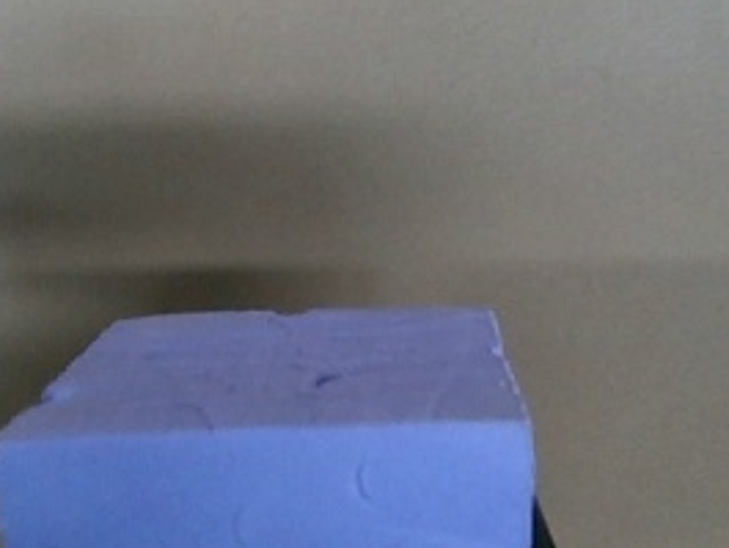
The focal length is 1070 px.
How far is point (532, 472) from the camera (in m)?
0.11
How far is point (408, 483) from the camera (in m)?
0.11
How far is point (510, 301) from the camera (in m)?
0.27
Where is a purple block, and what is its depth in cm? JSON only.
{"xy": [265, 519], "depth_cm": 11.3}
